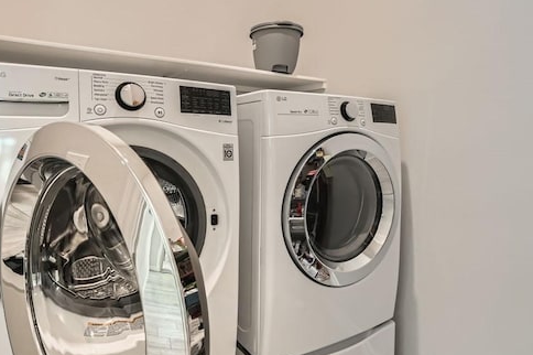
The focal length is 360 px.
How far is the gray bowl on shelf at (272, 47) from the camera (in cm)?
148.2
